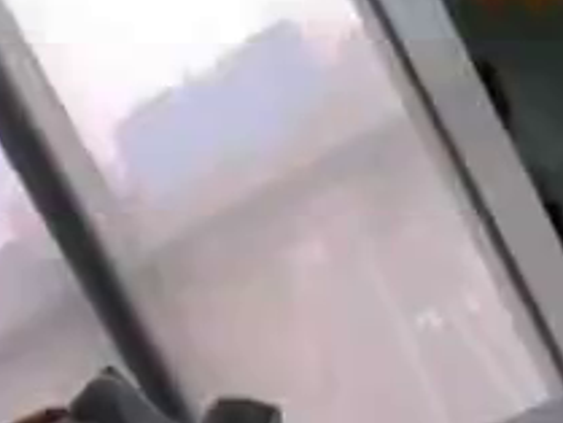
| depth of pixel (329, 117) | 175 centimeters |
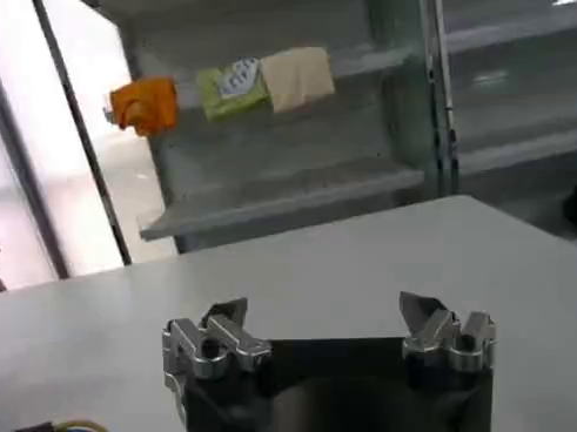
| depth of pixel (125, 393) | 34 centimeters |
